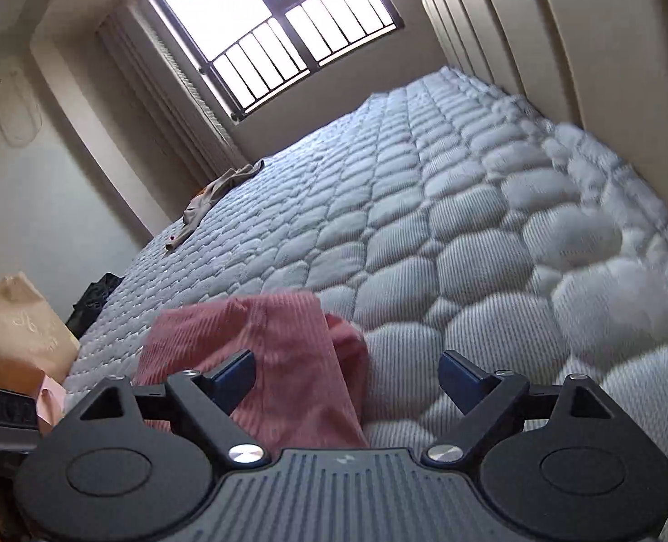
The spot at x=138, y=98 appears at a camera distance of 202.2 centimeters.
Between the spot at x=487, y=331 and the spot at x=417, y=445, the one more in the foreground is the spot at x=417, y=445.
Along the camera's viewing axis, the spot at x=418, y=355 is 19.0 centimeters out.
The spot at x=408, y=263 has a depth from the camera of 26.2 centimeters.
